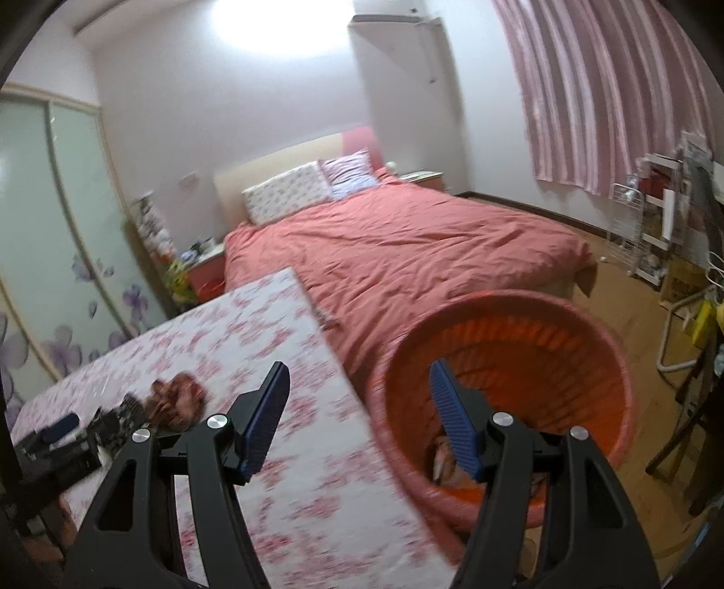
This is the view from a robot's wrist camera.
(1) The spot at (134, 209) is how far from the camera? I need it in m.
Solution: ~1.724 metres
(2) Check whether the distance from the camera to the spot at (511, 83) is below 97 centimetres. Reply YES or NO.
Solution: NO
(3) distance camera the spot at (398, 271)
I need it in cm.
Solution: ~92.6 centimetres
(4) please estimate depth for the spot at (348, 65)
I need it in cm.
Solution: ~195.9 centimetres
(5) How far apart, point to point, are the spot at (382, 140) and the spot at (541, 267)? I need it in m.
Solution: ~2.159 metres
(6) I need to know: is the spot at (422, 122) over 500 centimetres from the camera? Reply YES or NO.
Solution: NO
